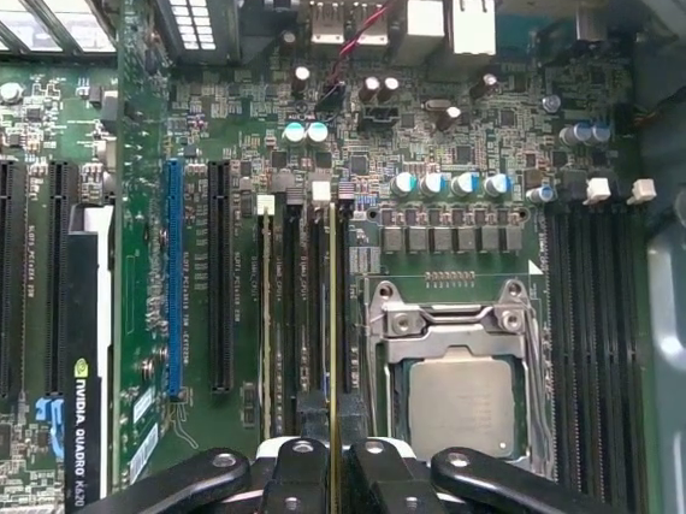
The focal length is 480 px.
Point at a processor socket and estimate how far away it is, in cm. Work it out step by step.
Position in the image: (460, 383)
Opposite edges: (408, 405), (514, 400)
Apparent size = √((514 − 408)² + (405 − 400)²) = 106 px
Real size ≈ 4.4 cm
Depth = focal length × real size ÷ apparent size = 480 × 4.4 ÷ 106 = 19.9 cm
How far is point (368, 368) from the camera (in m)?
0.19
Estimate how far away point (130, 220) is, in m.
0.13
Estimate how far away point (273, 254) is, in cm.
19.3
